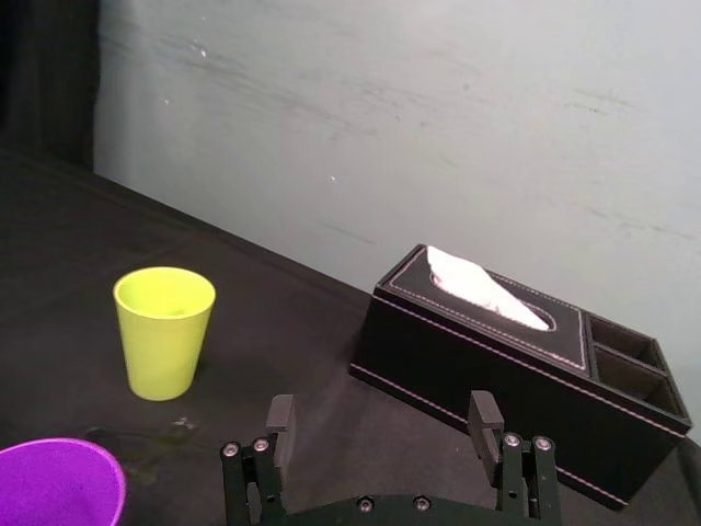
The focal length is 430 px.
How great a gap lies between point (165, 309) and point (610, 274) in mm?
616

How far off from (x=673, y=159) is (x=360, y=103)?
45.7 centimetres

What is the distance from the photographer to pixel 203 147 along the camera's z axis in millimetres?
872

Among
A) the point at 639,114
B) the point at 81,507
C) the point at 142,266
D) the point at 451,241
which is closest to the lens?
the point at 81,507

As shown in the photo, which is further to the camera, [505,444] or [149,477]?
[149,477]

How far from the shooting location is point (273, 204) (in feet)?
2.77

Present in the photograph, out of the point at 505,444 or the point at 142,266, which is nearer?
the point at 505,444

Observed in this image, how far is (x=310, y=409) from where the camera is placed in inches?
13.48

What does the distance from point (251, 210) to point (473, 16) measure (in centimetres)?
51.9

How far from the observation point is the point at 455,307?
1.137 feet

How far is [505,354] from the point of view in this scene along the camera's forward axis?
1.050ft

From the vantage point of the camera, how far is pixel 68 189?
0.57 m

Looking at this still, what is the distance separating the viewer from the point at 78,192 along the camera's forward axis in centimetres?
57.3

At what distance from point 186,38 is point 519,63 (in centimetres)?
60.5

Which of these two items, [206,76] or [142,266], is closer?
[142,266]

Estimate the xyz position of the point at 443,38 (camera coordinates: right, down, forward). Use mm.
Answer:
(131, -342, 633)

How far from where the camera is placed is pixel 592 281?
65.6cm

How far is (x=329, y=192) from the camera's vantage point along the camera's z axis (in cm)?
78.7

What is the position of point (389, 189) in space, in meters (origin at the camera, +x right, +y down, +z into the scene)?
(0.059, -0.138, 0.738)

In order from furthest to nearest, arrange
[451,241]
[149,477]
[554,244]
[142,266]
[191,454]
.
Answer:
1. [451,241]
2. [554,244]
3. [142,266]
4. [191,454]
5. [149,477]

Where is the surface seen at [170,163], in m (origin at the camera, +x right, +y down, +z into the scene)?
(-0.395, -0.228, 0.921)

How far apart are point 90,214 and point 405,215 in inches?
18.37

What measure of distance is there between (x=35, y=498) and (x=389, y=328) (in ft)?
0.80
